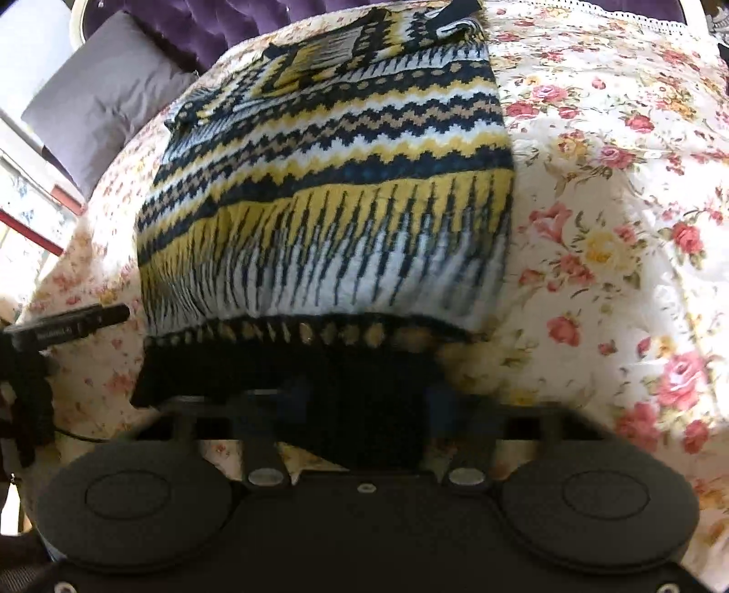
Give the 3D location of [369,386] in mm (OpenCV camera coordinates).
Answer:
(0, 38, 149)

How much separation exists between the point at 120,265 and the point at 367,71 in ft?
1.153

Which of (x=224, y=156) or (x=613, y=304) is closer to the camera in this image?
(x=613, y=304)

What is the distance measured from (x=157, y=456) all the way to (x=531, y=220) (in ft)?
0.541

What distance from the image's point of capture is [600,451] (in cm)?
5.5

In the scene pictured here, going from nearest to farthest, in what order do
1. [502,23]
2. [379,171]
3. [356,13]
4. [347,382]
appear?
1. [347,382]
2. [379,171]
3. [502,23]
4. [356,13]

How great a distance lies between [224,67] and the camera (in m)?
0.472

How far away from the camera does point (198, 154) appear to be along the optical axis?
0.989ft

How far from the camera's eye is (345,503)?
5.1 centimetres

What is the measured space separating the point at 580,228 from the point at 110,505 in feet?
0.600

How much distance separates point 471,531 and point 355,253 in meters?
0.143

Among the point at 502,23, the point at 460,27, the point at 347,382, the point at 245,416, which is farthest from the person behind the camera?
the point at 502,23

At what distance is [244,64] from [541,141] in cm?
52.5

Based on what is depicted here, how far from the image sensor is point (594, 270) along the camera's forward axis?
0.122 meters

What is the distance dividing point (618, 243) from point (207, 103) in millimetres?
444

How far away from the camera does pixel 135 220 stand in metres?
0.328

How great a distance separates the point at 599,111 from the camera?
15.0 centimetres

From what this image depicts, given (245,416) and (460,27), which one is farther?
(460,27)

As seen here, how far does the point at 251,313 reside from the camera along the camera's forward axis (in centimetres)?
19.3

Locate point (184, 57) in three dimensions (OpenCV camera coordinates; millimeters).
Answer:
(-440, -581, 571)

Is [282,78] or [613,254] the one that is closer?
[613,254]

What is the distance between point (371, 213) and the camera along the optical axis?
0.586ft

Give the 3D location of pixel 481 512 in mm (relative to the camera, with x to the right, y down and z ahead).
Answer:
(19, 36, 47)
